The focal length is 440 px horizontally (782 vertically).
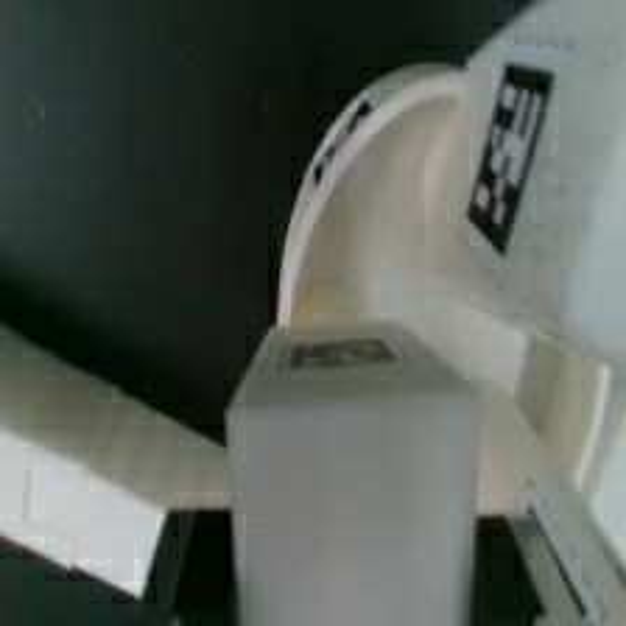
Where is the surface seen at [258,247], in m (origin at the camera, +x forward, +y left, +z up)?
(0.153, 0.021, 0.012)

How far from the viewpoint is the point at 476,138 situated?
106 millimetres

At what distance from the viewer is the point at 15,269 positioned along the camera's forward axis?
151 millimetres

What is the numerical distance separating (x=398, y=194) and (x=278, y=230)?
0.137 ft

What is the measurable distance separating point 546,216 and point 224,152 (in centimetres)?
10.2

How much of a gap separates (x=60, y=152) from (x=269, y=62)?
0.07 meters

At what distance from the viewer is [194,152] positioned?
0.480 ft

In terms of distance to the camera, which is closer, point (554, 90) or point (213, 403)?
point (554, 90)

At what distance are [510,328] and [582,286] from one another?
0.09 metres

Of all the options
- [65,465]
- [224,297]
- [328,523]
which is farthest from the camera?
[224,297]

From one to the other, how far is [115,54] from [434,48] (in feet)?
0.33

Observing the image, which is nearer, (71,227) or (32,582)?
(71,227)

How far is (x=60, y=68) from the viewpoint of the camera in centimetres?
13.9

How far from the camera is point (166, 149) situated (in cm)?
14.6

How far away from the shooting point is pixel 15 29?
0.14 m

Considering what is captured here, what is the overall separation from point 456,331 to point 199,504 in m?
0.09

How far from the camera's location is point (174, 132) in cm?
14.5

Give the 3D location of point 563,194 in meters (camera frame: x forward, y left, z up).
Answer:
(0.073, -0.040, 0.011)

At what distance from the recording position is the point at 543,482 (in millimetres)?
103

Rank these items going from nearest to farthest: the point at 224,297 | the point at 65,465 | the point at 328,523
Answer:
the point at 328,523
the point at 65,465
the point at 224,297

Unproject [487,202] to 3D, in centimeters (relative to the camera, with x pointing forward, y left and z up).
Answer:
(9.6, -3.7, 1.3)

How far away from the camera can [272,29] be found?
0.14 meters

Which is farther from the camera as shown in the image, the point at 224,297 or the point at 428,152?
the point at 224,297
